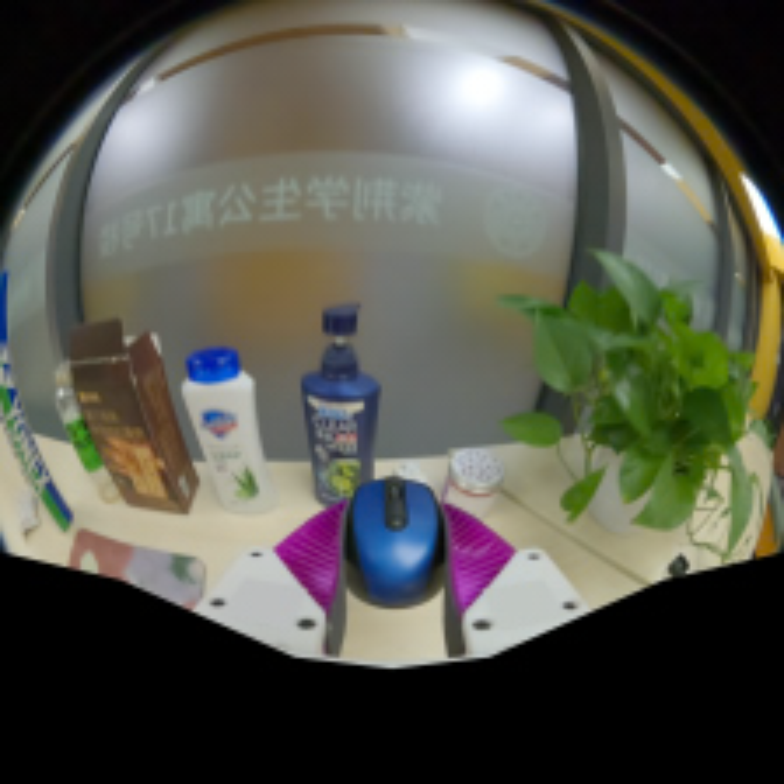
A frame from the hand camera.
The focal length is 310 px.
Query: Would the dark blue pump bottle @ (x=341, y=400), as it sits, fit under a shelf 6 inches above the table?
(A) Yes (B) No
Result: (B)
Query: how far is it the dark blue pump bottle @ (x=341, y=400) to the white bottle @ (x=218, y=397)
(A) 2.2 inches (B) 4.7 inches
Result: (B)
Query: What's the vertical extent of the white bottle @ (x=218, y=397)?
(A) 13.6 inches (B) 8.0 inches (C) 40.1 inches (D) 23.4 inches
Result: (B)
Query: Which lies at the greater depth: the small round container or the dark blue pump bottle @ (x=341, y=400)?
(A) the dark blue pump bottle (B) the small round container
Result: (B)
